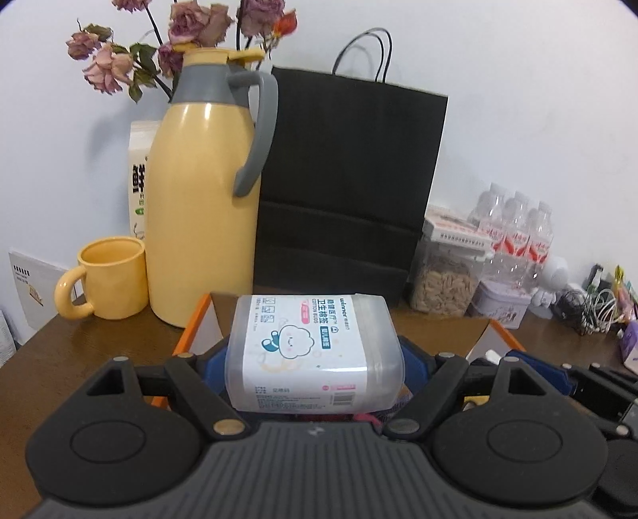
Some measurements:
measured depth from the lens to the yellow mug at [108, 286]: 28.7 cm.
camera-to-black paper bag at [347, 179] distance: 40.1 cm.
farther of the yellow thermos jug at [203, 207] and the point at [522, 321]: The point at [522, 321].
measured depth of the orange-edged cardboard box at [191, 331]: 21.7 cm.
